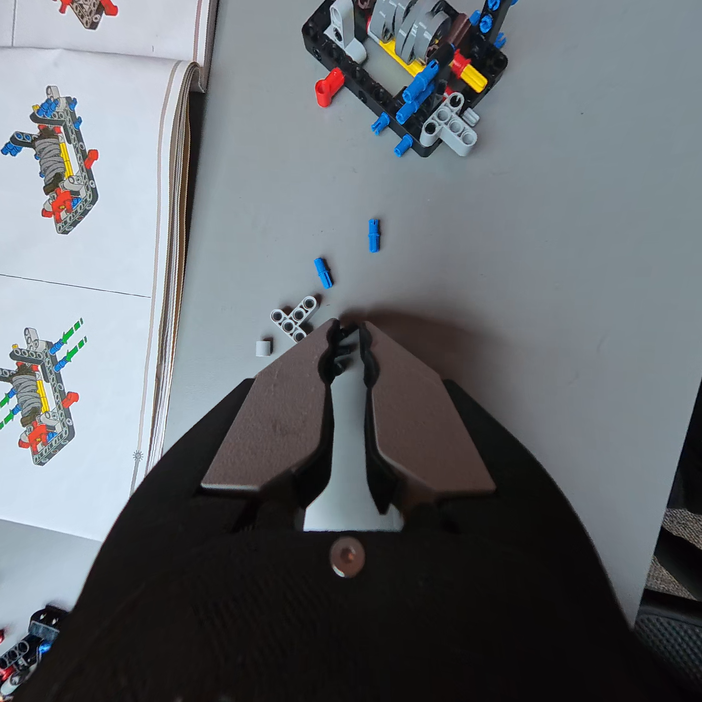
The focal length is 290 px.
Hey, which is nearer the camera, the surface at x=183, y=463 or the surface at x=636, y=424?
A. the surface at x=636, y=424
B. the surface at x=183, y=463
B

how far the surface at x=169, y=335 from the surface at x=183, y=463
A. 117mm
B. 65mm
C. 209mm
A

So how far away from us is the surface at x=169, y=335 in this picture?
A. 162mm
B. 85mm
A

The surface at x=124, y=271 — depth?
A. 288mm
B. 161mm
B

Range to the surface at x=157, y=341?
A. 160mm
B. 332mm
A

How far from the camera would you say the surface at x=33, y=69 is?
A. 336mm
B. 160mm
B

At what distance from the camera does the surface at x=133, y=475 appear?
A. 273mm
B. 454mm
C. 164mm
C

